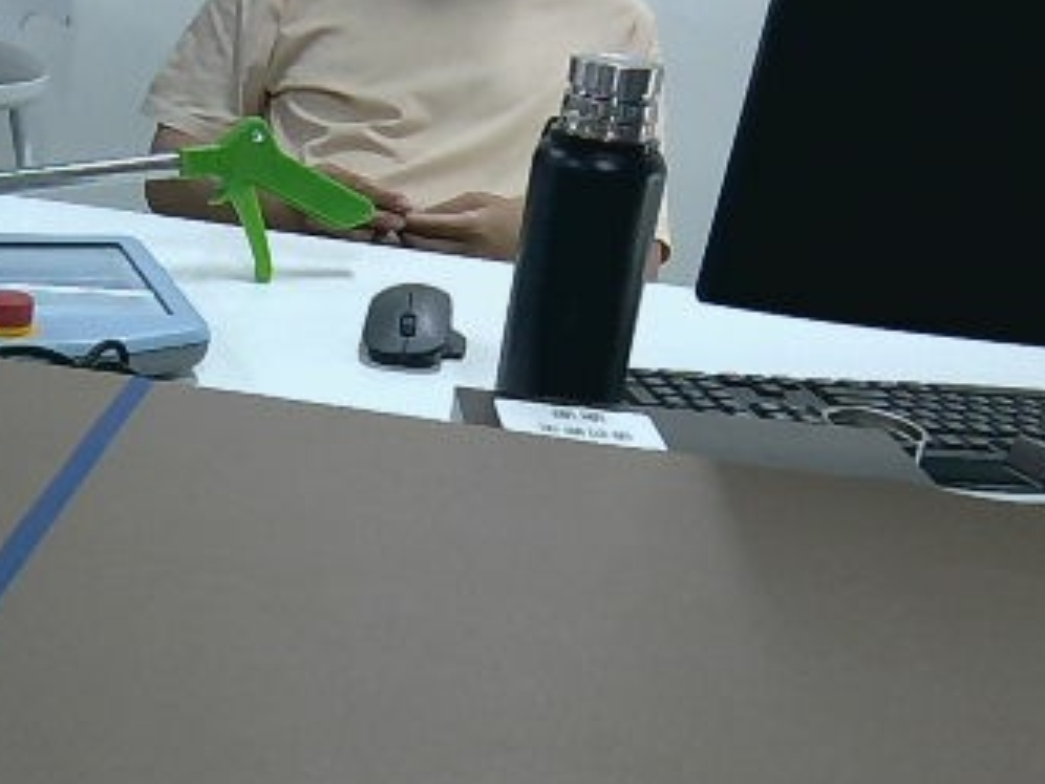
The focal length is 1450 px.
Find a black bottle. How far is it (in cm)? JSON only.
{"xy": [596, 168], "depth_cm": 73.3}
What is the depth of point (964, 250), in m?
0.668
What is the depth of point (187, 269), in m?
1.115
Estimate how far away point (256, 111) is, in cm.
160.4
